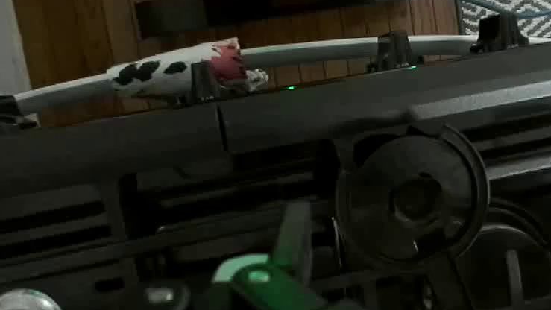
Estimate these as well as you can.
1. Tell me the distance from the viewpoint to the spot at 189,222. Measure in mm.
Approximately 373 mm.
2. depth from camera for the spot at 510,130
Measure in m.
0.386 m or so.
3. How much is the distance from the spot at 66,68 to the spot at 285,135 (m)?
Just about 1.096 m.
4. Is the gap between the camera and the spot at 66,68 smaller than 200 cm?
Yes
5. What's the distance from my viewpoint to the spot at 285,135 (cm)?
Approximately 35.4 cm.
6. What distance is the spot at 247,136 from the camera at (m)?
Roughly 0.352 m from the viewpoint.
